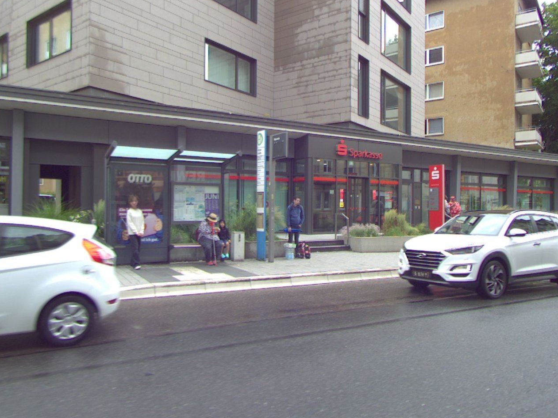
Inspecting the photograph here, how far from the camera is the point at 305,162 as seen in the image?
57.3 ft

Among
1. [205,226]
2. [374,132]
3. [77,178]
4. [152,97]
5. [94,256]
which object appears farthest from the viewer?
[374,132]

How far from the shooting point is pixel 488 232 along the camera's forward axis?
339 inches

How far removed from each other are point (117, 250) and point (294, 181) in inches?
534

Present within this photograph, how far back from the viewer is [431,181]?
57.7 ft

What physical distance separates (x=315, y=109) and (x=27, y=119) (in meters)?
12.4

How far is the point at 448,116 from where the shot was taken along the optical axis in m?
34.3

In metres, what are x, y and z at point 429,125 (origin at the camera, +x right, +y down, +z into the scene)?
(12.01, -6.42, 35.26)

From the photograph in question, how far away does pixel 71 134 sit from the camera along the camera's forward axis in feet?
45.2

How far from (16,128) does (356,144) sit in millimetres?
12697

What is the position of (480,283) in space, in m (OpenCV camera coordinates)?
(3.68, 1.30, 8.13)

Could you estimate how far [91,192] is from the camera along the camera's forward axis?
14334mm

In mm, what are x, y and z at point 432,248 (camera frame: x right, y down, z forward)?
(2976, 735, 8589)

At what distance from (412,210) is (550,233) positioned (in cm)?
1327

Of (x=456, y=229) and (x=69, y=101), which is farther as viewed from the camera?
(x=69, y=101)

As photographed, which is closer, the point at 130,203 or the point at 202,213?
the point at 130,203

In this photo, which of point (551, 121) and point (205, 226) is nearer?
point (205, 226)

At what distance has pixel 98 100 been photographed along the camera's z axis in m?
13.3

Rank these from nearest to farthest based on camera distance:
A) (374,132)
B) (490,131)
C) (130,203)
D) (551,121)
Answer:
1. (130,203)
2. (374,132)
3. (490,131)
4. (551,121)

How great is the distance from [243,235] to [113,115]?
5.91 meters

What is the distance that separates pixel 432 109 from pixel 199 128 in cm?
2467

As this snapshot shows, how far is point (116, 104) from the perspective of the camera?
13.5 m

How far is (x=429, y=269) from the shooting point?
8553mm
